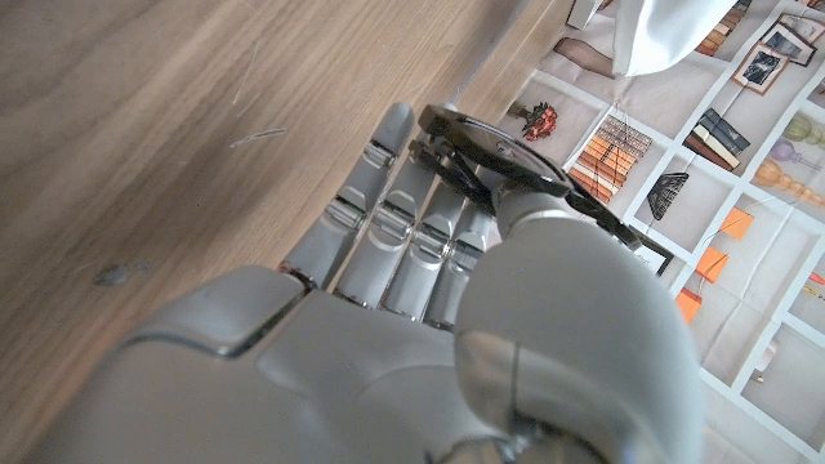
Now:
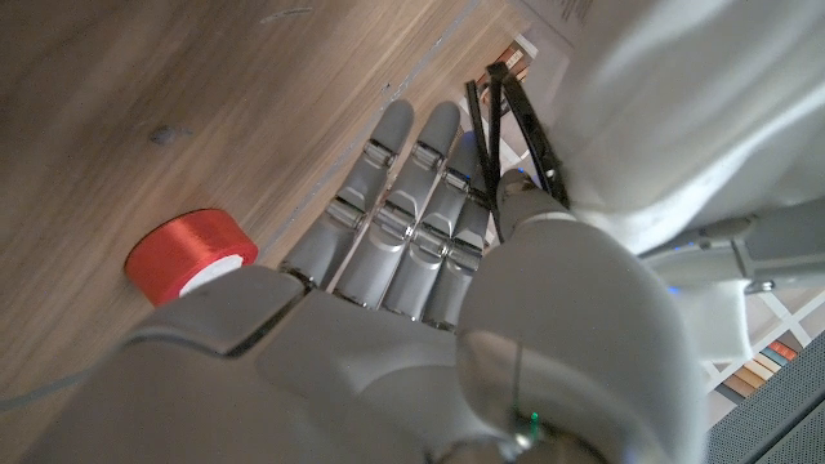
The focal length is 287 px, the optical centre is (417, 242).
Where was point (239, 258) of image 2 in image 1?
hidden
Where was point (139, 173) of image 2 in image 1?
[78, 324]
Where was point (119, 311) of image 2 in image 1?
out of view
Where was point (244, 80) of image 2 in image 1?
[214, 204]
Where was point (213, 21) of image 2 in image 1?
[175, 151]
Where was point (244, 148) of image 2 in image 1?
[217, 274]
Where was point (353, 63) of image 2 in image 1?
[334, 173]
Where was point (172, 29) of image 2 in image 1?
[124, 163]
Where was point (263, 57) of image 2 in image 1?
[235, 179]
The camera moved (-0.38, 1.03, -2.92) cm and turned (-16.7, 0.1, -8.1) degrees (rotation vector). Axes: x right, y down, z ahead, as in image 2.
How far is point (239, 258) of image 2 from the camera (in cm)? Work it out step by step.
In image 1: hidden, so can't triangulate
Depth by eye ≈ 27.0 cm
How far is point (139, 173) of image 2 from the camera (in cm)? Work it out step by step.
In image 1: (78, 324)
Lens distortion: small
With the camera's turn undone = (78, 324) rotated by (16.7, -0.1, 8.1) degrees = (80, 191)
Shift in x = 80 − 139 = -59 px
Pixels from centre = 80 − 417 = -337 px
Depth = (focal length × move right − pixels from centre × move ahead) / shift = (287 × (-0.38) − (-337) × (-2.92)) / (-59) = (-109.06 − 984.04) / (-59) = -1093.1 / (-59) = 18.5 cm
